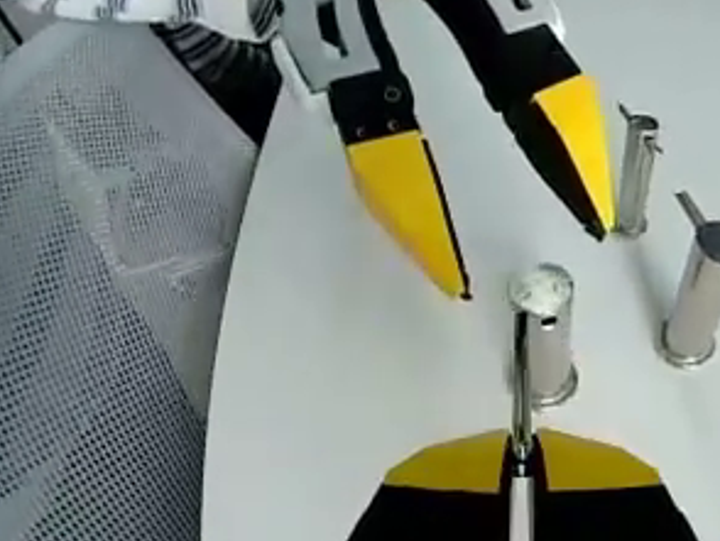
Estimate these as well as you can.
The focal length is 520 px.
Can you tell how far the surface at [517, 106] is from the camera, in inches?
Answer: Around 5.6 inches
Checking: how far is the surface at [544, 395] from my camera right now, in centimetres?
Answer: Around 18.0 centimetres
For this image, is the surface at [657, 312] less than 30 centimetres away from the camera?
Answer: Yep
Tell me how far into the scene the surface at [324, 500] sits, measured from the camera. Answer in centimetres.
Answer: Around 18.4 centimetres
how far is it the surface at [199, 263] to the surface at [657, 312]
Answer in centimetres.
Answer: Around 24.9 centimetres
